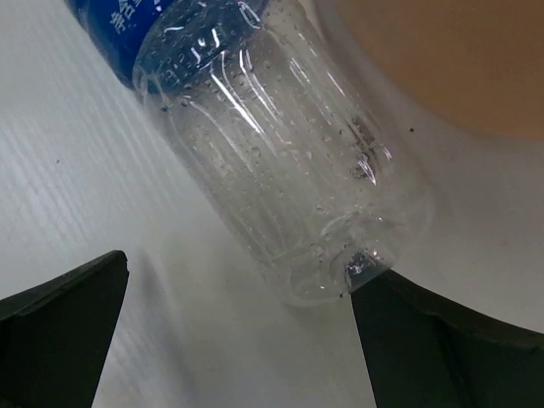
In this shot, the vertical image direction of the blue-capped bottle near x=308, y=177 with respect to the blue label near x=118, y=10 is down.
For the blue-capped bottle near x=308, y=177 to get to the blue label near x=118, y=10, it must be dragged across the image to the left.
